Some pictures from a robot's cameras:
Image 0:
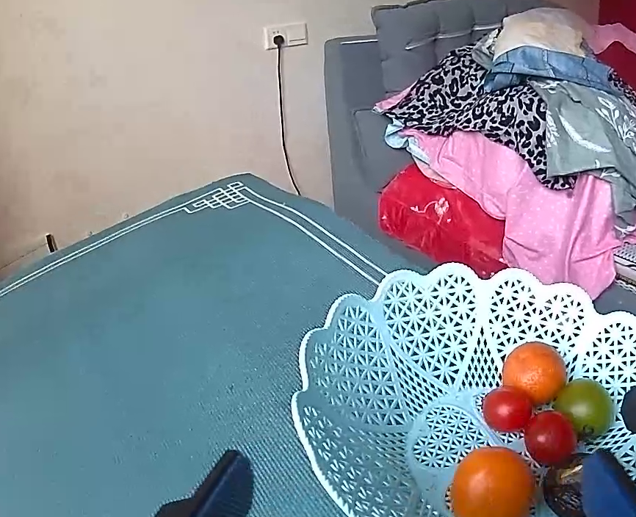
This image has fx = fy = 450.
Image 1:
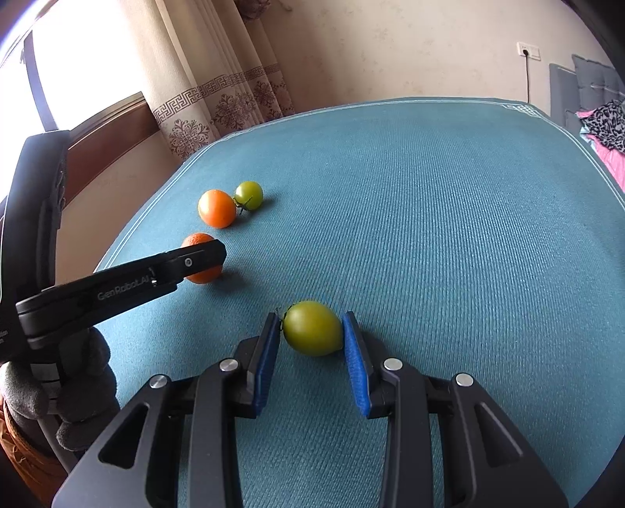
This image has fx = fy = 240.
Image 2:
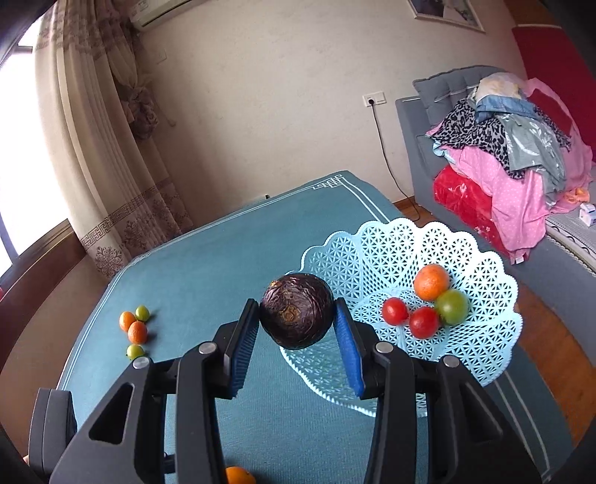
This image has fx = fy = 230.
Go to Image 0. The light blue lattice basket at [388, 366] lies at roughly 24.6 centimeters from the camera.
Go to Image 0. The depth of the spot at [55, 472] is 23.1 centimeters.
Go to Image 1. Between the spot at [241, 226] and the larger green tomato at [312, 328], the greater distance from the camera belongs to the spot at [241, 226].
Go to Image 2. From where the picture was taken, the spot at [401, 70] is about 120.8 centimeters away.
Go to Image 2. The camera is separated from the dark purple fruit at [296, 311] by 10.7 centimeters.
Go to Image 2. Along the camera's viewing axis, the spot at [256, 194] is 157.2 centimeters out.
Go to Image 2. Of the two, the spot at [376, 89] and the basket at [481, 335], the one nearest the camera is the basket at [481, 335].
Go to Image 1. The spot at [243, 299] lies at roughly 16.6 centimeters from the camera.
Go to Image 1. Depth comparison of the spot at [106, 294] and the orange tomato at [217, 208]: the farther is the orange tomato at [217, 208].
